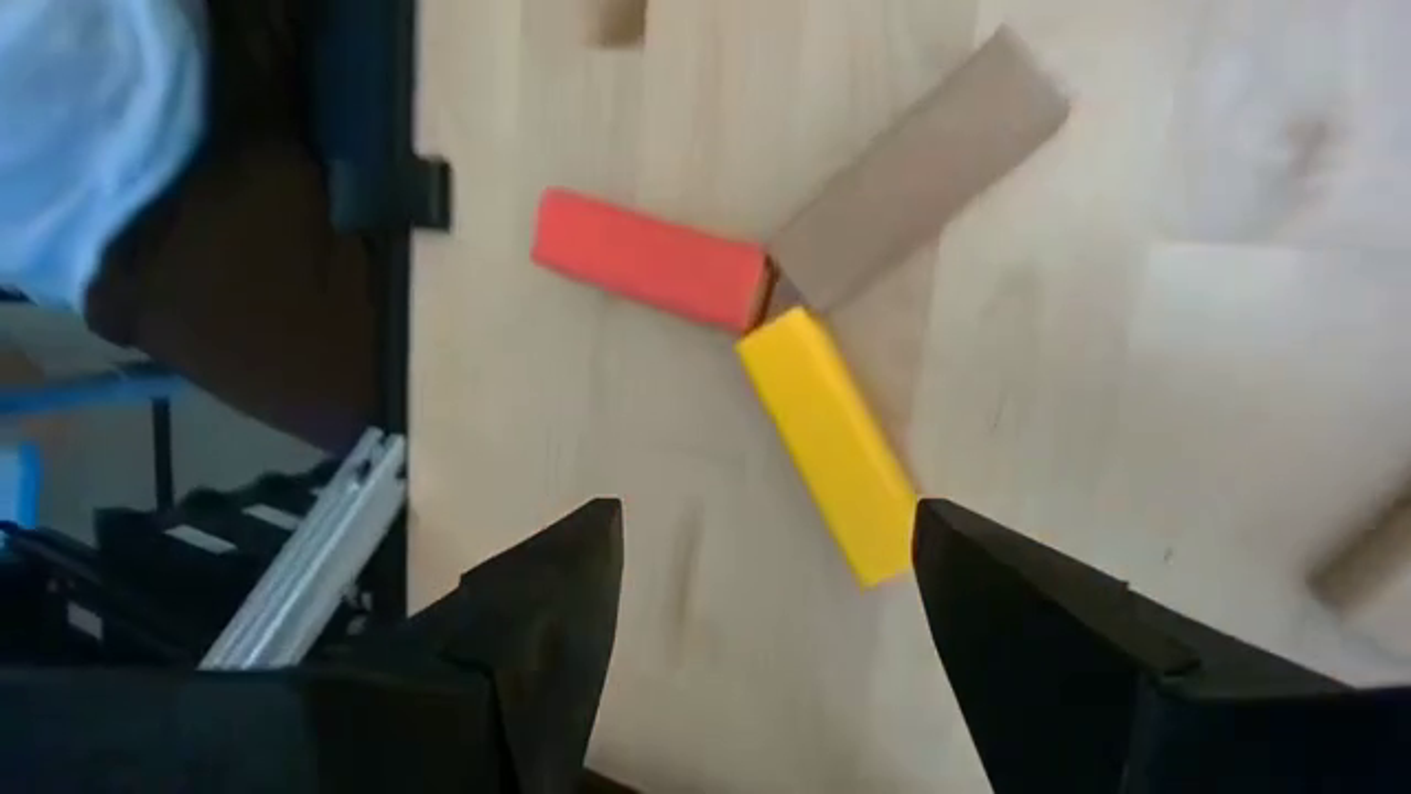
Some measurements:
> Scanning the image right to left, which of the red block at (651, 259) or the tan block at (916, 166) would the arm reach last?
the red block
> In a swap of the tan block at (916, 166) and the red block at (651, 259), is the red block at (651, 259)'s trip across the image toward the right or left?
right
